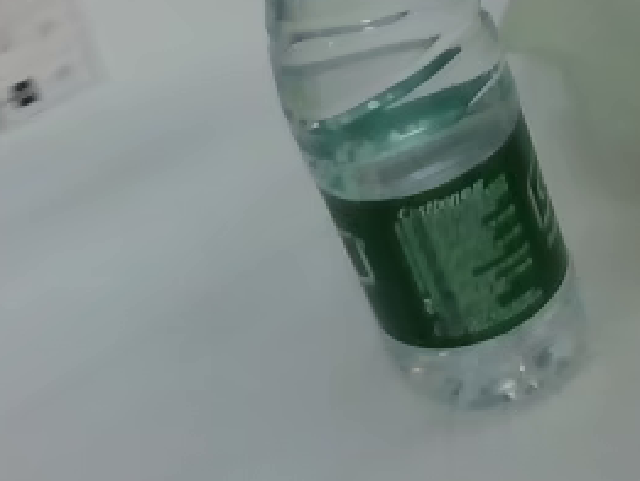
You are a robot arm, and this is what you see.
**Question:** Determine whether pixel <116, 168> is positioned farther from the camera than pixel <11, 408>.
**Answer:** Yes

**Question:** How far is pixel <445, 138> from where the picture was taken (centimeters)?
**Answer:** 37.3

**Question:** ok so pixel <256, 285> and pixel <302, 435>, which one is further away from the camera in this shot
**Answer:** pixel <256, 285>

**Question:** please estimate depth for pixel <378, 25>
(in centimeters)
**Answer:** 36.1

**Question:** depth of pixel <305, 408>
(in centimeters)
**Answer:** 45.8

